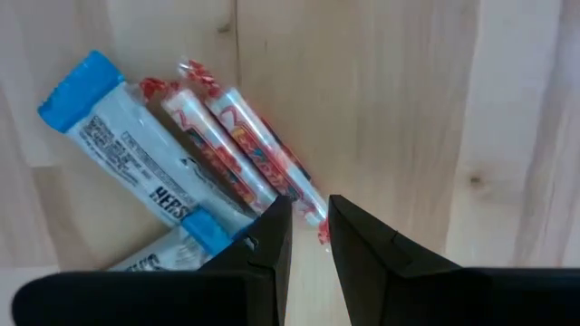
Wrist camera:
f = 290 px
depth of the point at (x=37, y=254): 13.0 centimeters.
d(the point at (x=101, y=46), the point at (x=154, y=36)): 2.0 centimeters.
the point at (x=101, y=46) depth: 10.6 centimeters.
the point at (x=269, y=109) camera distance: 11.5 centimeters.
